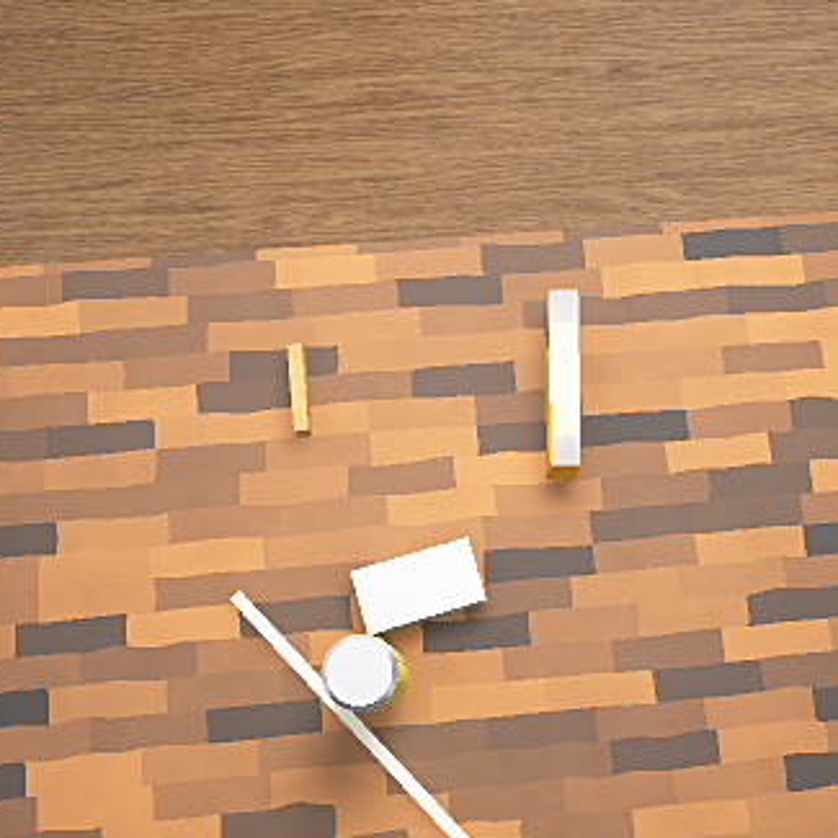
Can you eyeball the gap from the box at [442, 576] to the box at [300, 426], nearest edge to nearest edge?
12.5 cm
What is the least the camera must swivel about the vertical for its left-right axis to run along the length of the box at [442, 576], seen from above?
16 degrees
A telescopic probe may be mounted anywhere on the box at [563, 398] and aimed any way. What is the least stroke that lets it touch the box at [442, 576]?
8.5 cm
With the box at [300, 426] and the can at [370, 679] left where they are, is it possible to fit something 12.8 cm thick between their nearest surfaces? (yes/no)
yes
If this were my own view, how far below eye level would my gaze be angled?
74 degrees
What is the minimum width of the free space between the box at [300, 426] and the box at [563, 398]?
19.8 cm
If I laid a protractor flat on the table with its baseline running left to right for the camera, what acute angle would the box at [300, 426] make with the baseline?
85 degrees
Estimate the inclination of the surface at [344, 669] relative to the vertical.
89 degrees
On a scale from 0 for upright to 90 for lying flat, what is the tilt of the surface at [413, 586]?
90 degrees
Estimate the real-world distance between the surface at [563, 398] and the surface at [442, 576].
17.4 cm
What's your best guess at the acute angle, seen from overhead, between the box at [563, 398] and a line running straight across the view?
89 degrees
